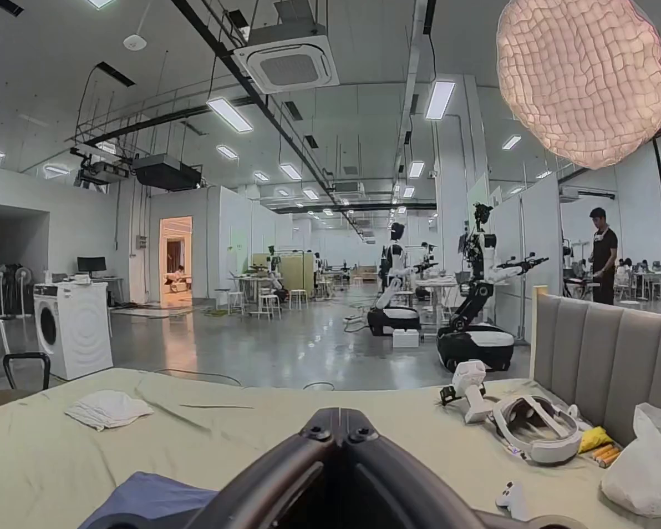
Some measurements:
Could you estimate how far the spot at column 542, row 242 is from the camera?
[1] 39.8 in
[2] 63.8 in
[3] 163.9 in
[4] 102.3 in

[4]

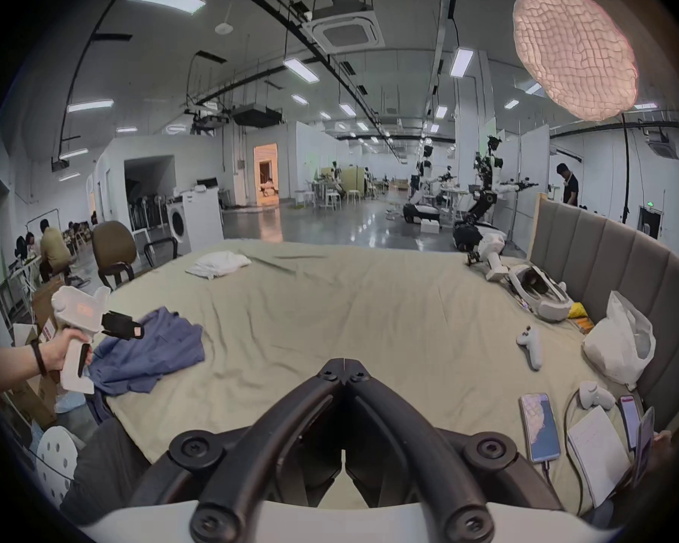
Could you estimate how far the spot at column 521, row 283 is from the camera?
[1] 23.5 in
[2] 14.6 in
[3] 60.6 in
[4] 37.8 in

[1]

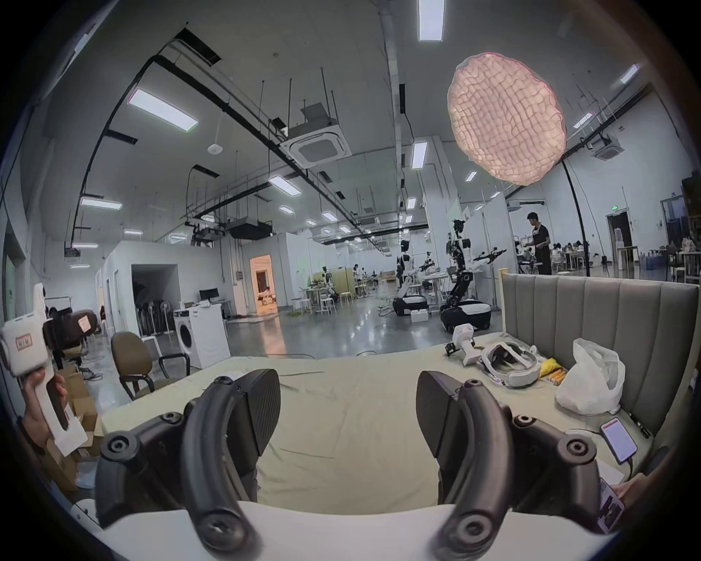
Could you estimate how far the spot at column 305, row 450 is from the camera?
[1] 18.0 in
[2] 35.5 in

[1]

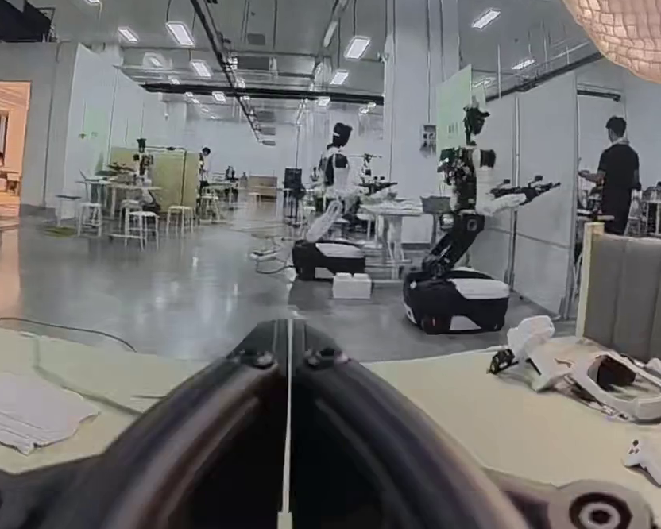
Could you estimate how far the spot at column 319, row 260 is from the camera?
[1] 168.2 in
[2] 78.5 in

[1]

